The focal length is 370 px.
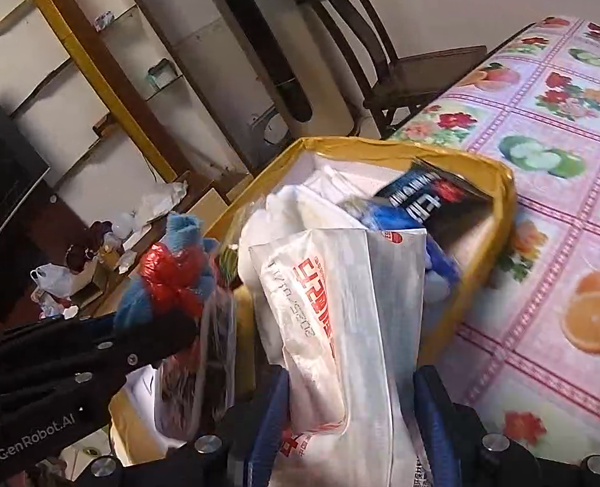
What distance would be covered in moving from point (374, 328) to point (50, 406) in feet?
0.352

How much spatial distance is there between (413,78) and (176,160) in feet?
4.346

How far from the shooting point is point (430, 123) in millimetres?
367

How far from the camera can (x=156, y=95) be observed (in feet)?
5.772

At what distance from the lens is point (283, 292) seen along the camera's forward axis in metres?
0.139

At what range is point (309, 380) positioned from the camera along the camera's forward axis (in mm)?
116

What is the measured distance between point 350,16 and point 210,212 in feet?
3.534

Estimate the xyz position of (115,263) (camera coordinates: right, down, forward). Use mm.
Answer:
(-910, 76, 1621)

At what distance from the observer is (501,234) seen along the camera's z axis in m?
0.210

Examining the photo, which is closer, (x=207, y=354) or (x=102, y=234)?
(x=207, y=354)

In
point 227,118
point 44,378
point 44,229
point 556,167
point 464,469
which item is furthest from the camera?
point 227,118

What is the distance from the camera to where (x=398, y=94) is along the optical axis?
3.686 ft

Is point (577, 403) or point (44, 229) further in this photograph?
point (44, 229)

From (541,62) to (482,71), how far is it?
86 mm

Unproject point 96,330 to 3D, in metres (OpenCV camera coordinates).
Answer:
(-0.102, 0.040, 0.157)

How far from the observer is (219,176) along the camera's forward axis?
7.075 ft

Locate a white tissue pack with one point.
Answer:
(339, 346)

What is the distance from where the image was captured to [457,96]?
378 mm
